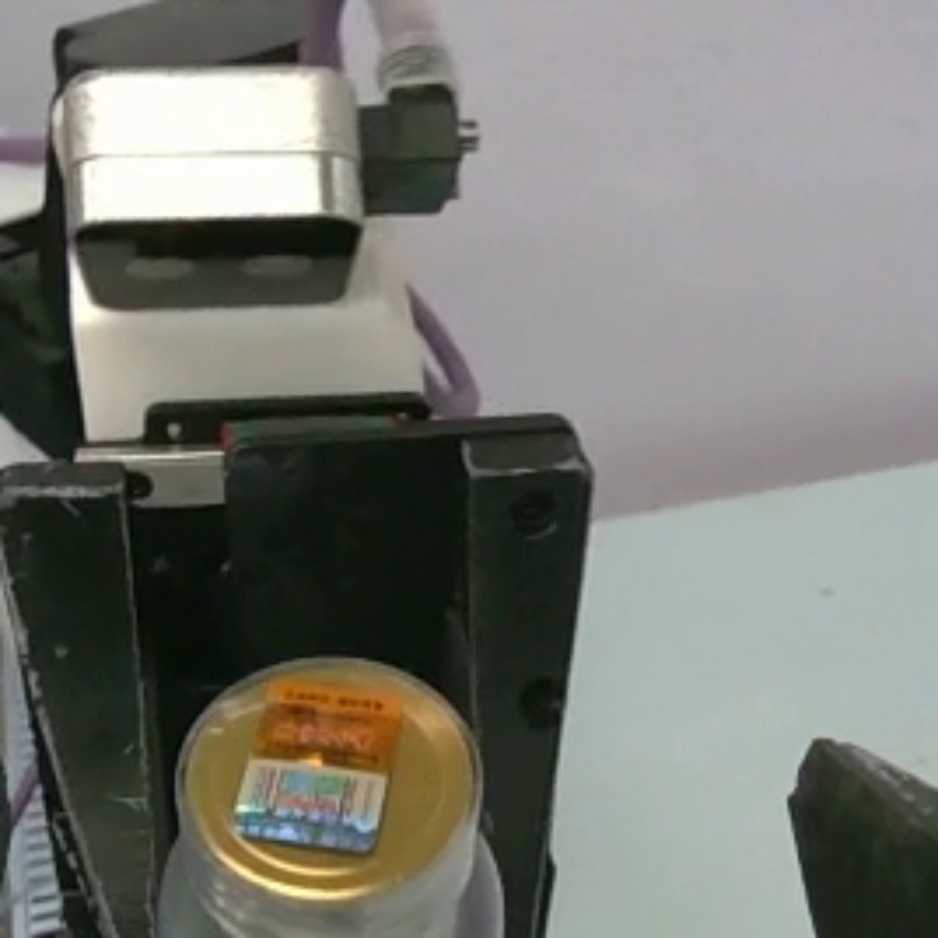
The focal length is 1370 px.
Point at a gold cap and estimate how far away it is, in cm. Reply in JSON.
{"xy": [435, 761], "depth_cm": 18.4}
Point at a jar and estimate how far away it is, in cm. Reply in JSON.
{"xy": [334, 883], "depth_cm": 17.3}
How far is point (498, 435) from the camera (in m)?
0.24
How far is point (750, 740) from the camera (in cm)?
75.0
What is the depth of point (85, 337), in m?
0.24
